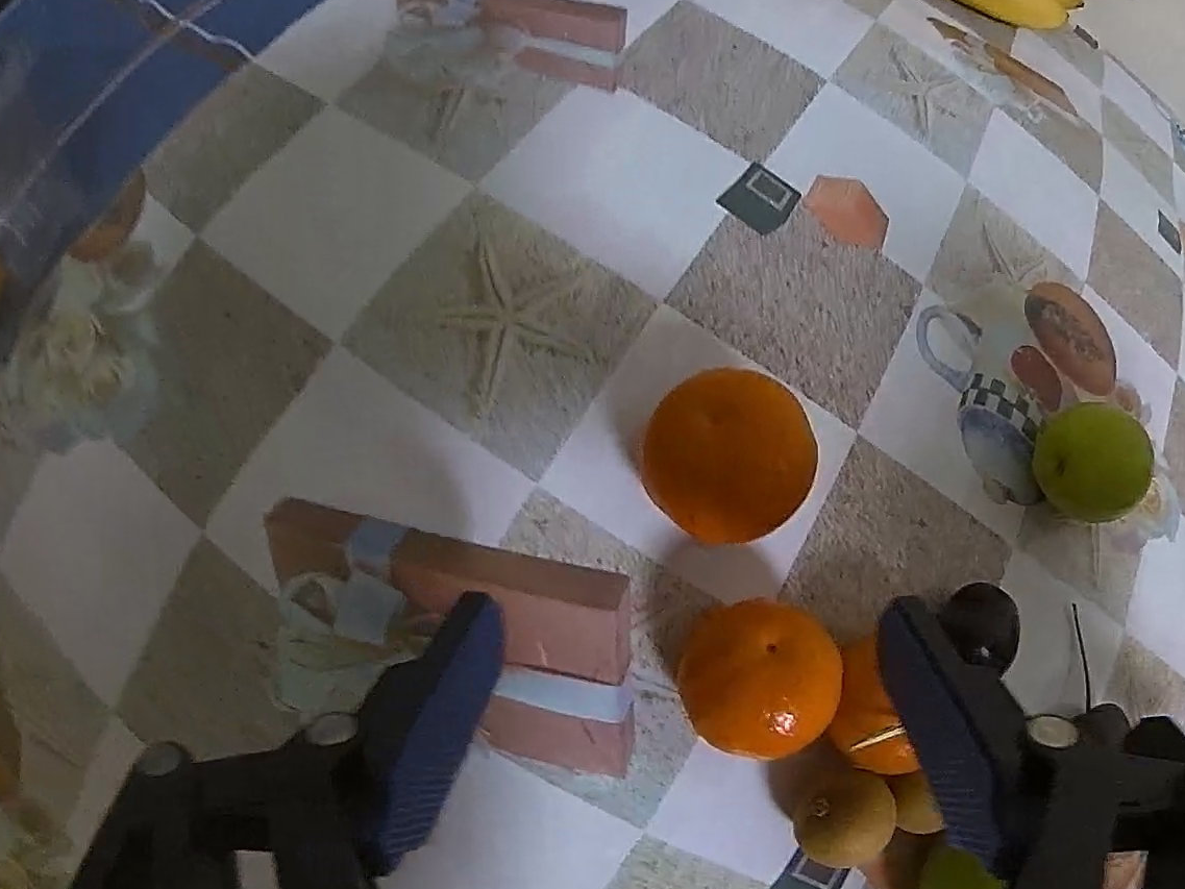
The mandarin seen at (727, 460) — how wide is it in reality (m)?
0.038 metres

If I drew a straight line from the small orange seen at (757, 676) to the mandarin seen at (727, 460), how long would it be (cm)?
4.5 centimetres

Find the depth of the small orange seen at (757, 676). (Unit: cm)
12.3 centimetres

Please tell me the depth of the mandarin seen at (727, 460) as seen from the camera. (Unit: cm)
13.2 centimetres

